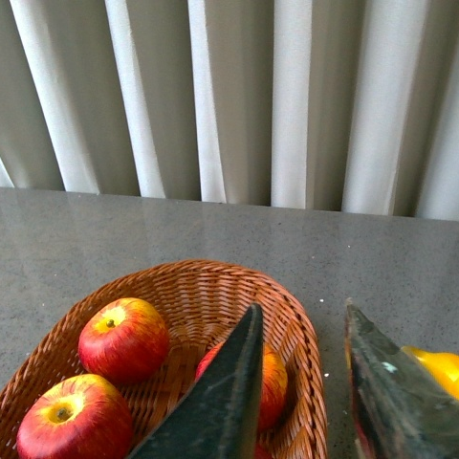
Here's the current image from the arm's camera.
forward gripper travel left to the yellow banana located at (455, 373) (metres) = 0.159
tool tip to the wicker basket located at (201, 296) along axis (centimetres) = 25.3
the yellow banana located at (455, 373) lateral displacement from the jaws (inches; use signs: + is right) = +6.5
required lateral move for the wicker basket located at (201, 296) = left
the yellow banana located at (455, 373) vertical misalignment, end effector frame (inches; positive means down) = +8.4
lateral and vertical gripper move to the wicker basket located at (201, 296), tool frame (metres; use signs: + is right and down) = -0.079, +0.200
